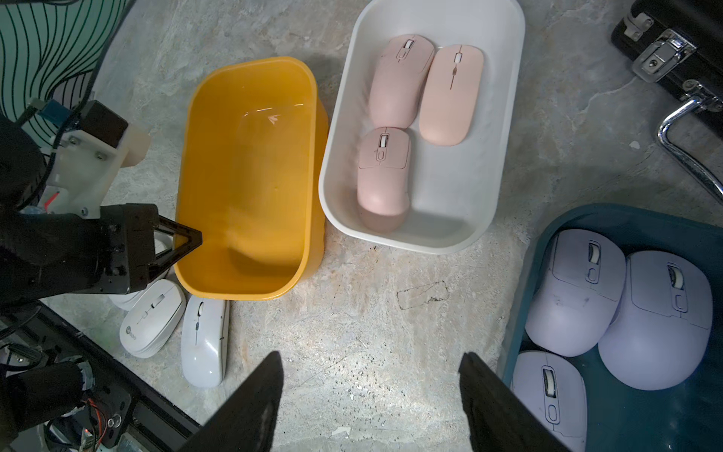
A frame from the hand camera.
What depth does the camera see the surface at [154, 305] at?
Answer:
33cm
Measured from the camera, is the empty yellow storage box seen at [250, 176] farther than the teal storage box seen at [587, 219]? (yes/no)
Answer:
yes
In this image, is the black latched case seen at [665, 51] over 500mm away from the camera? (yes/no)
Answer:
no
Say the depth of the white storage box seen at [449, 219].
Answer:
28cm
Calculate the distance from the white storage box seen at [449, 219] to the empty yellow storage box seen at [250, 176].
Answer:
27cm
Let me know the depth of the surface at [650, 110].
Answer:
26cm
